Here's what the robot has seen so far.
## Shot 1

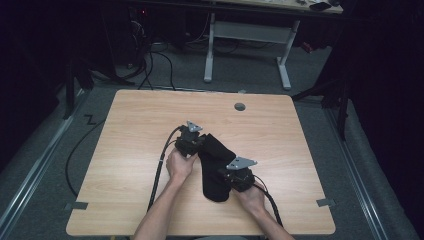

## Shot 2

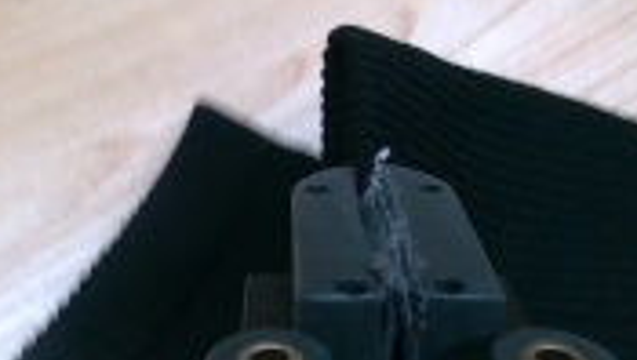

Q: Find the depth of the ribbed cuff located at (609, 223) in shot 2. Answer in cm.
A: Somewhere near 18.0 cm.
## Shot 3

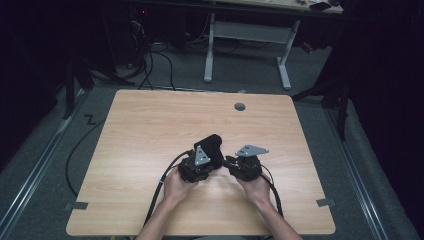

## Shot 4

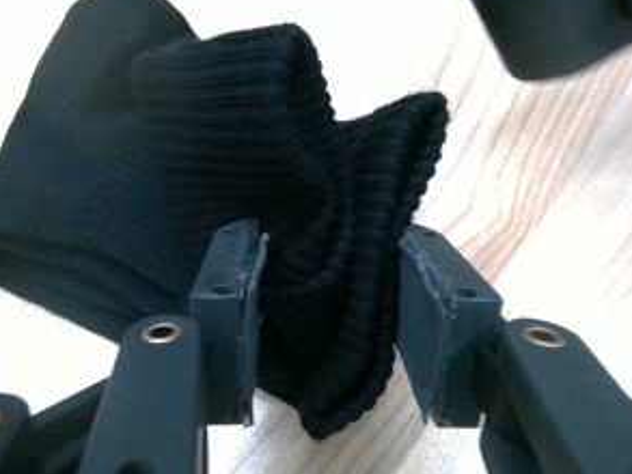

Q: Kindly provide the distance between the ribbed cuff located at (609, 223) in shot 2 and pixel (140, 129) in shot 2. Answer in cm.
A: I get 10.8 cm.
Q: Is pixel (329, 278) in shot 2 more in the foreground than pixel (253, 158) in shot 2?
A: yes
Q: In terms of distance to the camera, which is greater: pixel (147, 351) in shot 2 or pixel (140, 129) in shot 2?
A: Pixel (140, 129) in shot 2 is further.
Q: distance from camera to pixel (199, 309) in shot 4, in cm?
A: 7.2 cm from the camera.
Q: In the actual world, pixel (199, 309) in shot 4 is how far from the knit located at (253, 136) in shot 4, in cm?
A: 3.7 cm or so.
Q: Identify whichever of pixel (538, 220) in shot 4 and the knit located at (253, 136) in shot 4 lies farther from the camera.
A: Pixel (538, 220) in shot 4 is more distant.
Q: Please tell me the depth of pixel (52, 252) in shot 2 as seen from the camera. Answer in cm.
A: Roughly 16.3 cm from the viewpoint.
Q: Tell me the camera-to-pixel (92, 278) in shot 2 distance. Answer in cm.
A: Its depth is about 16.0 cm.
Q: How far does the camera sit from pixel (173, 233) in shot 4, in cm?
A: Pixel (173, 233) in shot 4 sits about 11.4 cm away.
